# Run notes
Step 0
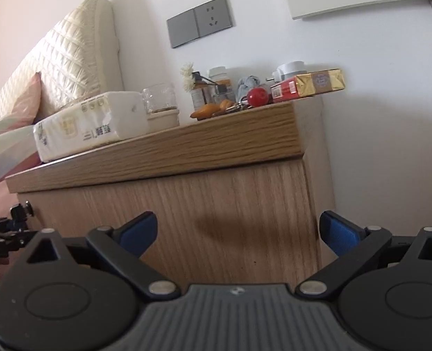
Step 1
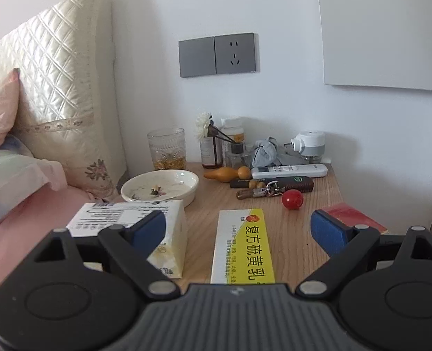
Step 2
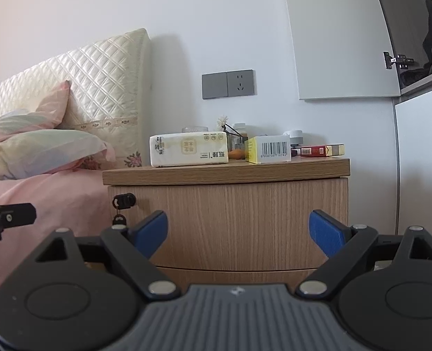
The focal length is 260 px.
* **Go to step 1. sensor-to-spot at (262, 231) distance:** 251 mm
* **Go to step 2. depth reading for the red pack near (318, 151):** 462 mm
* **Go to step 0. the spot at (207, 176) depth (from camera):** 139 mm
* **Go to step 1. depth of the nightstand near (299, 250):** 272 mm
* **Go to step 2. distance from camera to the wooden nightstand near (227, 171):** 359 mm
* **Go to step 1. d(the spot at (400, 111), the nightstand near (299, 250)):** 389 mm
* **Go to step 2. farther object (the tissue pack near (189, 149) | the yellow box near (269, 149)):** the tissue pack
